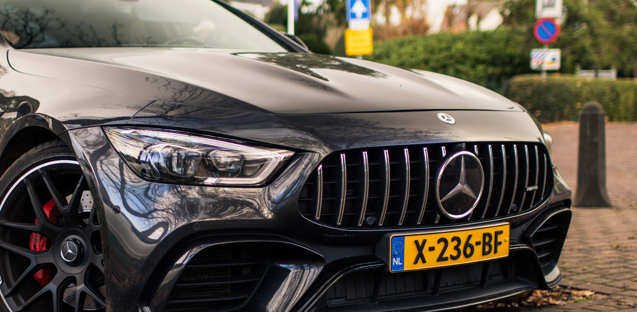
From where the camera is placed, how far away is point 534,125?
12.6 ft

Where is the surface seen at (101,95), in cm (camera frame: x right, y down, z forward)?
(-77, -22, 317)

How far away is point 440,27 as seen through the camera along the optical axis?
34378 mm

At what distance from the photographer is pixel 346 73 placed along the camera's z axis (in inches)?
148

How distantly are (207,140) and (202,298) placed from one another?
1.71 ft

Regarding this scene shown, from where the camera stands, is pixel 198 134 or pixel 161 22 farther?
pixel 161 22

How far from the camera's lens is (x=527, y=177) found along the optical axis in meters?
3.61

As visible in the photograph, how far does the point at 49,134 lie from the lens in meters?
3.34

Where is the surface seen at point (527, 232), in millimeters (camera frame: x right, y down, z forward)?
(808, 300, 3620)

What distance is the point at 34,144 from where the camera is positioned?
3437 millimetres

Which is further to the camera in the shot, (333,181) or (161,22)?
(161,22)

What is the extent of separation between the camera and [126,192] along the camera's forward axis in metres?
2.90

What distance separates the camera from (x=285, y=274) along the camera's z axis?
9.80 ft

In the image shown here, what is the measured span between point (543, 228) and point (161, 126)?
1.67m

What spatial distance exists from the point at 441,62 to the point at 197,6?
24975mm

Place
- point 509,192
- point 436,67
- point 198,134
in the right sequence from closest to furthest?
point 198,134, point 509,192, point 436,67

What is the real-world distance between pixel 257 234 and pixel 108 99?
0.75m

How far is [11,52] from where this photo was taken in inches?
145

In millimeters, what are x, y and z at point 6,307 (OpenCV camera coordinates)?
(-1175, 574, 3316)

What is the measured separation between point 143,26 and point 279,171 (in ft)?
5.48

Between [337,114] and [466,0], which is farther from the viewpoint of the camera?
[466,0]

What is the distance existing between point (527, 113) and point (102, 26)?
1943mm

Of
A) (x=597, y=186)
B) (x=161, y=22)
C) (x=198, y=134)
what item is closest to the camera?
(x=198, y=134)
